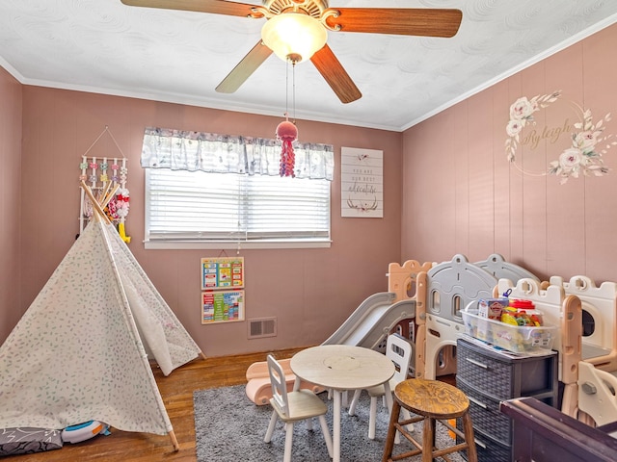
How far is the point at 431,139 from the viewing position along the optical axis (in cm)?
360

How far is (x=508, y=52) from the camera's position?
2373 millimetres

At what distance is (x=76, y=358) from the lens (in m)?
2.17

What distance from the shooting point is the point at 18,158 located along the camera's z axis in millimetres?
2811

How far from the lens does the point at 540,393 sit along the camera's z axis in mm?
1723

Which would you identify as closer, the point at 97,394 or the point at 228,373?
the point at 97,394

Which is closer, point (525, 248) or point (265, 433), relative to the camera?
point (265, 433)

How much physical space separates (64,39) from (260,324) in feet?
9.56

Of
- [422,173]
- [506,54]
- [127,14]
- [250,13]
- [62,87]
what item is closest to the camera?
[250,13]

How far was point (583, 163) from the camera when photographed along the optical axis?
7.13 feet

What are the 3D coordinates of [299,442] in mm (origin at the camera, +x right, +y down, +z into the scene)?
(-56, 1298, 1994)

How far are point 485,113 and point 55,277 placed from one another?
3680 millimetres

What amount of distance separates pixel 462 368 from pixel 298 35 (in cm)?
198

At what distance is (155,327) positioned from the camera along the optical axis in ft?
9.53

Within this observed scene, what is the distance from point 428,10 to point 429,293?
85.2 inches

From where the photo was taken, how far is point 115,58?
250 centimetres

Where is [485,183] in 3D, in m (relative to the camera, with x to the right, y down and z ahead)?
(1.58, -0.43, 2.90)

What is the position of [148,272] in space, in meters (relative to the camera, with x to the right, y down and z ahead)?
(-1.56, 0.41, 3.17)

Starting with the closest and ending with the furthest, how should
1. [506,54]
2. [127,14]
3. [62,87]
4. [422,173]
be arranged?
[127,14] → [506,54] → [62,87] → [422,173]

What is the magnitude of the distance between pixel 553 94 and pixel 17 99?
4288 millimetres

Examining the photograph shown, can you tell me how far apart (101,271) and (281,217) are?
5.97 feet

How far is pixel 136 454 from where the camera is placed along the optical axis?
6.21 ft
